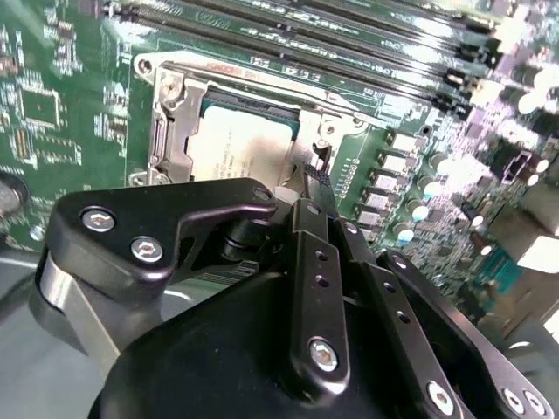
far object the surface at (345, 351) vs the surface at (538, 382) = the surface at (538, 382)
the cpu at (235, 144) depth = 15 centimeters
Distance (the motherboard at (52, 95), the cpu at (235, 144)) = 8 centimeters
